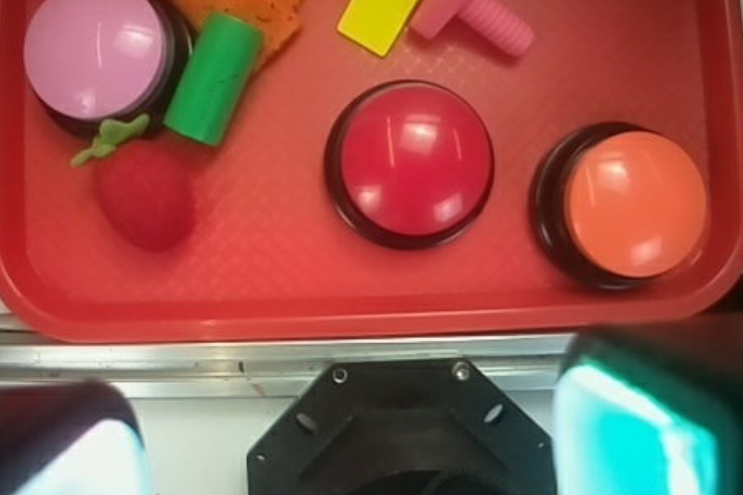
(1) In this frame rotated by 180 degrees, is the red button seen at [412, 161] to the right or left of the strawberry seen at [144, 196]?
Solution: left
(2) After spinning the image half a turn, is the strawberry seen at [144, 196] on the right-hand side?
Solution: yes
